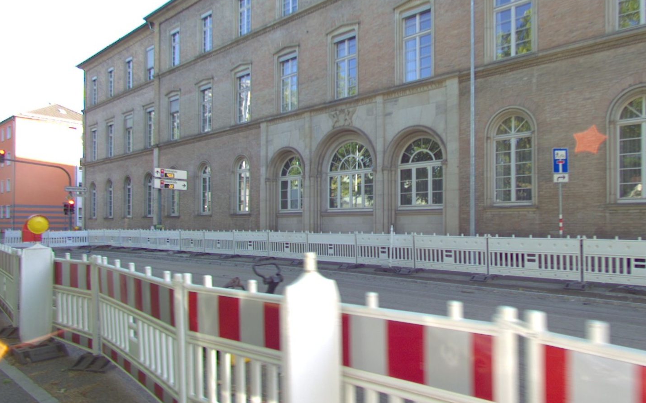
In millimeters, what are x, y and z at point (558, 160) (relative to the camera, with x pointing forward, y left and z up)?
(11354, -6034, 1027)

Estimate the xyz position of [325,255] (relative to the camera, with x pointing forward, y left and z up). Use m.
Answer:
(15.04, -0.09, -1.74)

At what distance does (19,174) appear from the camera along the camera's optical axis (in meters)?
48.0

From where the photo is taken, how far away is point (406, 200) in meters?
16.1

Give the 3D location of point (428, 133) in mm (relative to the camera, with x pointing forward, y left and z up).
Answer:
(15037, -3547, 2196)

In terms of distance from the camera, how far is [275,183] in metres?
20.5

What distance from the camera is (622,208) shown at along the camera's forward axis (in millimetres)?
10857

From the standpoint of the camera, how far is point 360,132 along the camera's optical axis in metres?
16.8

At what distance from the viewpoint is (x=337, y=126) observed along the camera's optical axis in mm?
17596

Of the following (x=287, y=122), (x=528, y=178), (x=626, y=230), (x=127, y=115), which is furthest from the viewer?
(x=127, y=115)

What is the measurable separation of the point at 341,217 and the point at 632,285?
10385 millimetres

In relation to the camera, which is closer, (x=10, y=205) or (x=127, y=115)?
(x=127, y=115)

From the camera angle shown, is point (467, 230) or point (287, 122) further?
point (287, 122)

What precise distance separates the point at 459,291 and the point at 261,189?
473 inches

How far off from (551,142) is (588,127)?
0.97 meters

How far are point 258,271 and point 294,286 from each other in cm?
440

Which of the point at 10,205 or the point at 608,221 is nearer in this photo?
the point at 608,221

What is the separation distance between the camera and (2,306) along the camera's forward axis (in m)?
6.71

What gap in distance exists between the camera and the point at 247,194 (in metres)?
22.1

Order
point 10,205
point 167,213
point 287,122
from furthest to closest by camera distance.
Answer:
point 10,205, point 167,213, point 287,122

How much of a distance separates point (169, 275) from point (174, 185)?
11.2 m

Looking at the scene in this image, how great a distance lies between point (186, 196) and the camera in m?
24.9

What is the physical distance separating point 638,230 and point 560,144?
9.03 ft
